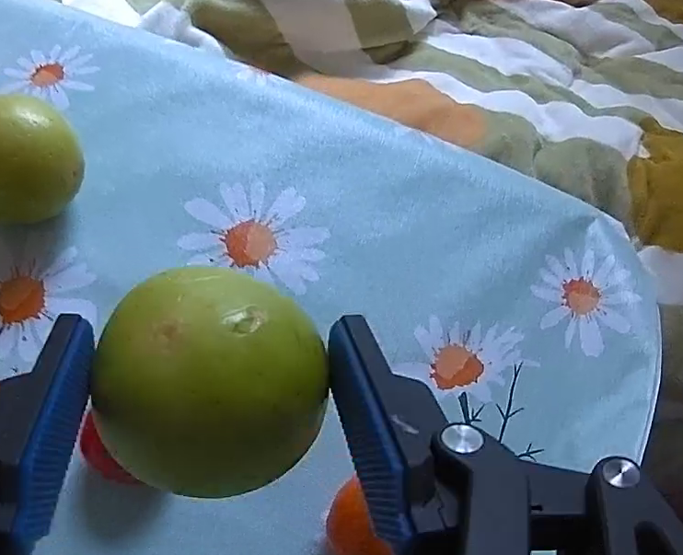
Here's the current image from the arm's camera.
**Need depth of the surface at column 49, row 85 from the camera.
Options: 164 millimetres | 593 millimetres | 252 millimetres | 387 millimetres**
252 millimetres

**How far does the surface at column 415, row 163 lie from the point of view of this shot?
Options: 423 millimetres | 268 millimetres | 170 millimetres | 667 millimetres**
268 millimetres

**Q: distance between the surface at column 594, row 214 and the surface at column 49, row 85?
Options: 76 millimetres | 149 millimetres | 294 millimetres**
294 millimetres

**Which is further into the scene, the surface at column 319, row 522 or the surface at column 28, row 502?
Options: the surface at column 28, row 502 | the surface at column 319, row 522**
the surface at column 319, row 522

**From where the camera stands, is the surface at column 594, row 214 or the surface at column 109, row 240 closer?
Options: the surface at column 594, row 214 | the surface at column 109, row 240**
the surface at column 109, row 240

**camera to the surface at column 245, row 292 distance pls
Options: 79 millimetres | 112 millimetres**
112 millimetres

